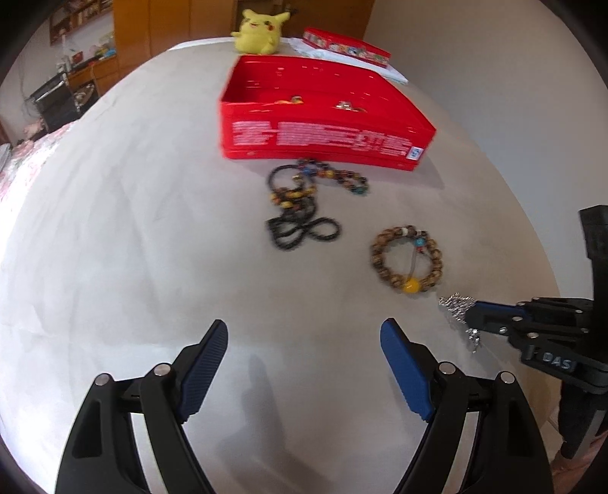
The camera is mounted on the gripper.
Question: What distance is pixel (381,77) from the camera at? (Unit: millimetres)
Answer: Around 304mm.

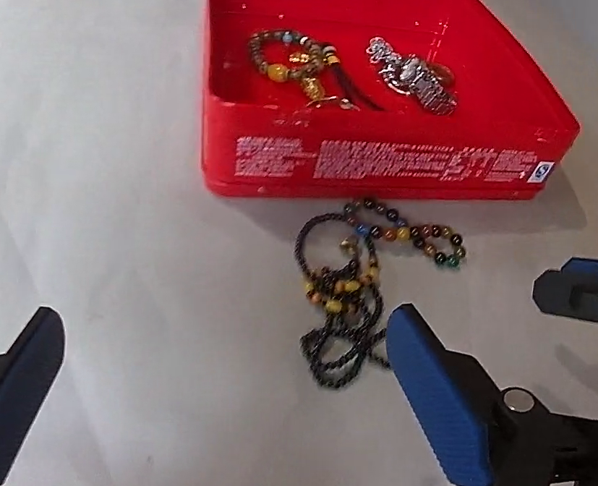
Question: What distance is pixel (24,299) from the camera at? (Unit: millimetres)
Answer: Around 192mm.

